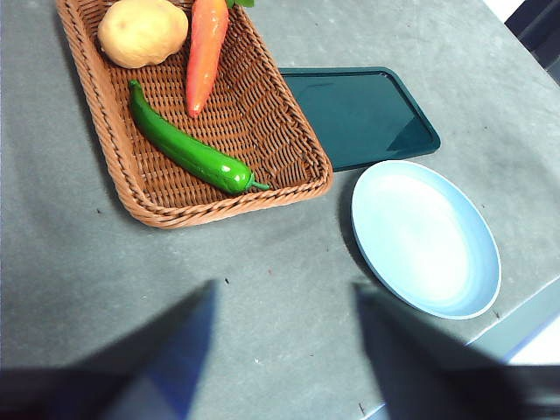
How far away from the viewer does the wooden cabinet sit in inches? No wooden cabinet in this image.
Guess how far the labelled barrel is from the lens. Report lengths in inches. Not found.
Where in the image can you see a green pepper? (185,151)
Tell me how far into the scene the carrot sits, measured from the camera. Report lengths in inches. 16.3
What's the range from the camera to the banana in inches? Not in frame.
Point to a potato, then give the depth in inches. (142,30), 15.1 inches
